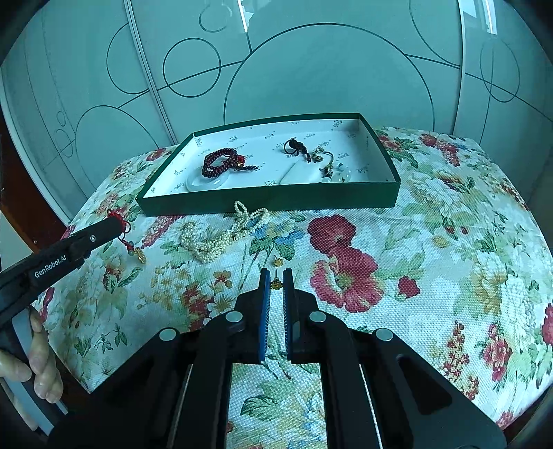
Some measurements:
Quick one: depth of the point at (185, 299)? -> Approx. 175 mm
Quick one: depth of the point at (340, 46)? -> Approx. 286 mm
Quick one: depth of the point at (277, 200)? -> Approx. 222 mm
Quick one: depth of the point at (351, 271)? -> Approx. 170 mm
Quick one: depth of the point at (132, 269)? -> Approx. 209 mm
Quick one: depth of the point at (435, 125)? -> Approx. 355 mm
